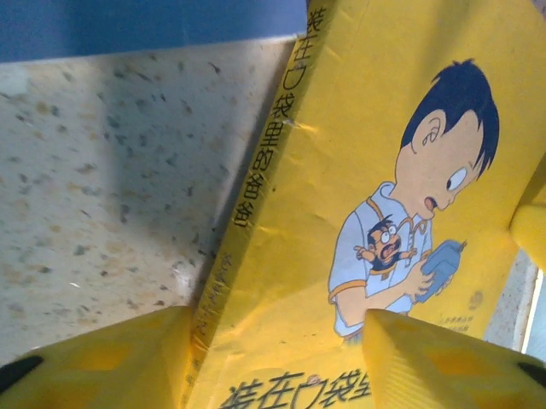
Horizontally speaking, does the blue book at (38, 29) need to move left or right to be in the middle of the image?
right

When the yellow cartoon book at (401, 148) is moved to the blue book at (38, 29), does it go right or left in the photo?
left

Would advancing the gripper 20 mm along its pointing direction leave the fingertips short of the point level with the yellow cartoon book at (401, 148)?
yes

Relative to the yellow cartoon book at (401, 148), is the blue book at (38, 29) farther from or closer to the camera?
closer

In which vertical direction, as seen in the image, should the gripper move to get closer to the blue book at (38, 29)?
up

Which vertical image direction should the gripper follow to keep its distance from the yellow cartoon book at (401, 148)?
down

